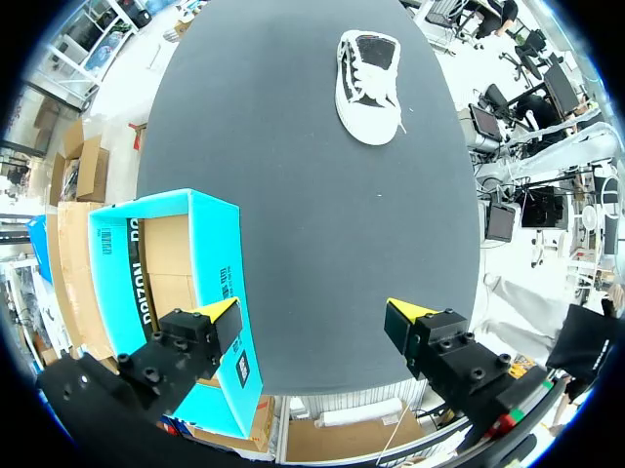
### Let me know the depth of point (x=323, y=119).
Around 313 millimetres

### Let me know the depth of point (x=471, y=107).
Around 744 millimetres

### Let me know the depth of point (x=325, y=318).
Around 318 millimetres

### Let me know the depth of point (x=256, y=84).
Around 309 millimetres

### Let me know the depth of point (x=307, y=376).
Around 320 millimetres

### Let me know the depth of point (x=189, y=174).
Around 308 millimetres

